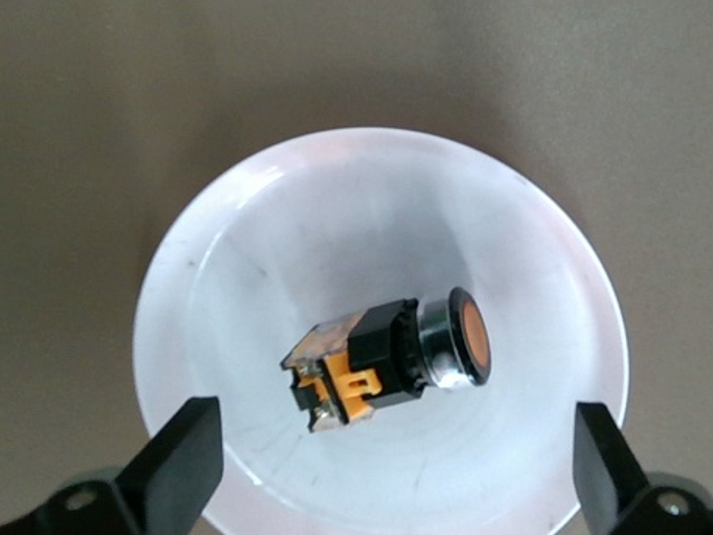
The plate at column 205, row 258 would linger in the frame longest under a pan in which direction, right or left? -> left
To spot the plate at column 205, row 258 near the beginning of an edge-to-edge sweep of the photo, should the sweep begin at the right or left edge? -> left
